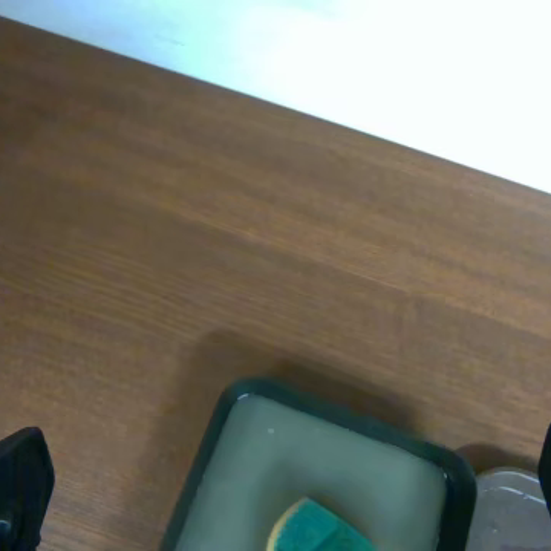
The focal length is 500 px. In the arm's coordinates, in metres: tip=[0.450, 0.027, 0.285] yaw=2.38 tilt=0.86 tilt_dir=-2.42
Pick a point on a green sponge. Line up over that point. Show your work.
Green sponge: at (309, 528)
Where the gripper would land: (256, 477)
Error right in the image ~ 0.035 m
Error up in the image ~ -0.031 m
Image right, in the arm's axes = (cos(yaw), sin(yaw)) = (cos(2.38), sin(2.38)) = (-0.724, 0.690)
Image up, in the arm's axes = (-sin(yaw), cos(yaw)) = (-0.690, -0.724)
Move = error right * image right + error up * image up = 0.035 * (-0.724, 0.690) + (-0.031) * (-0.690, -0.724) = (-0.004, 0.047) m
Target = tip + move = (0.450, 0.027) + (-0.004, 0.047) = (0.446, 0.074) m
Length of the move = sqrt((-0.004)**2 + 0.047**2) = 0.047 m
Lined up before moving (within 0.02 m)? 0.047 >= 0.02, so no
